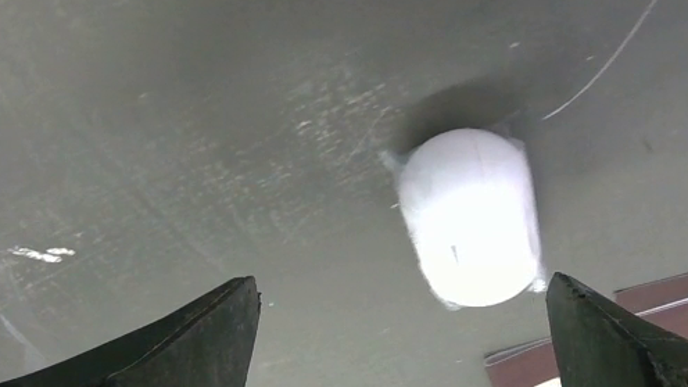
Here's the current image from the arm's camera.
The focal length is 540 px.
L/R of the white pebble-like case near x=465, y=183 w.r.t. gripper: right
